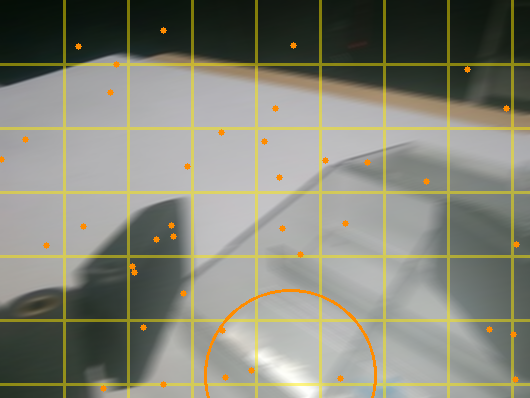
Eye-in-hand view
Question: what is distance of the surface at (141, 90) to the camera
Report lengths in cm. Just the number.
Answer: 48.6

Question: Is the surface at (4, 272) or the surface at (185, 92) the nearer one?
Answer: surface at (4, 272)

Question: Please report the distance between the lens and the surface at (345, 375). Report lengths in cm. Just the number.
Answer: 13.6

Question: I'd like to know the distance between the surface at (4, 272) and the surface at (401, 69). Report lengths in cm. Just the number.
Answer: 202.4

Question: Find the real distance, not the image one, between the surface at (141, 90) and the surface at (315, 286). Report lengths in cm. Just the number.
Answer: 40.8

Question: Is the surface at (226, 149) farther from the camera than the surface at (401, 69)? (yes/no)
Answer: No

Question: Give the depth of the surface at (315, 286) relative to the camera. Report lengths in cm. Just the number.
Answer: 18.1

